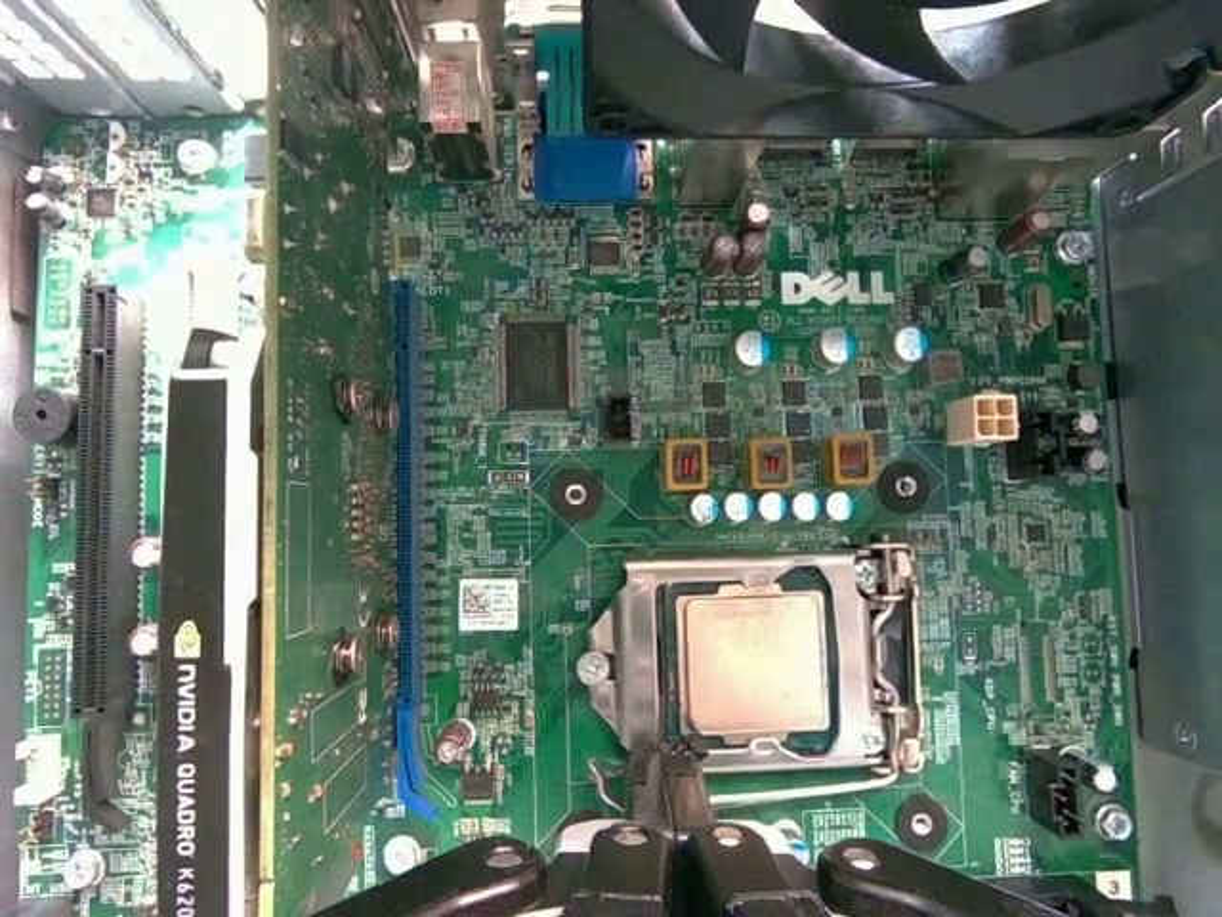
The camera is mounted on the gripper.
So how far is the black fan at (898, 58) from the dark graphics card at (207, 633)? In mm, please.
133 millimetres
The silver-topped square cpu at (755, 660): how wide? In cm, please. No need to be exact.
3 centimetres
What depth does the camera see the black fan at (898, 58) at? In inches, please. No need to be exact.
5 inches
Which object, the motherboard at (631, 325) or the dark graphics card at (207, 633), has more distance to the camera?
the motherboard
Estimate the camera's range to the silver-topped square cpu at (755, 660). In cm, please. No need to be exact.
16 centimetres
